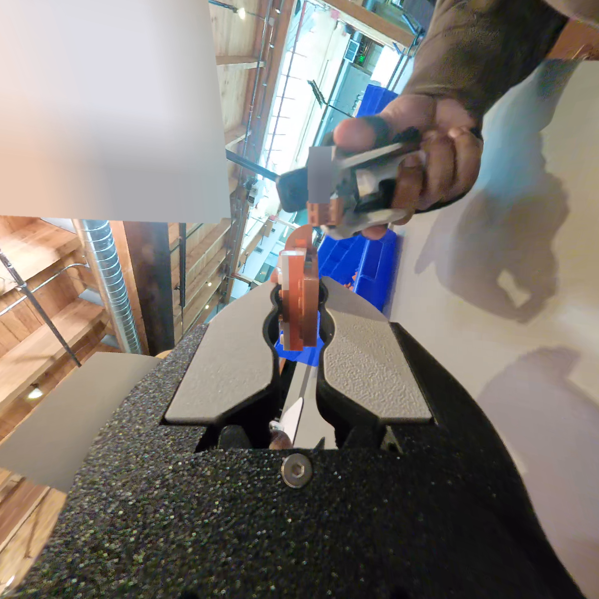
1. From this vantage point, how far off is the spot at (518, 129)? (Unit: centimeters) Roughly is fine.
23 centimetres.
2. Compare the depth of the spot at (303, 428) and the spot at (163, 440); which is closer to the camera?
The spot at (163, 440).
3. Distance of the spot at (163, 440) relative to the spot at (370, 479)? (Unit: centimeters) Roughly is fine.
5 centimetres.
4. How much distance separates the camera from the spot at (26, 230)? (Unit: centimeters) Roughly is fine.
240 centimetres.
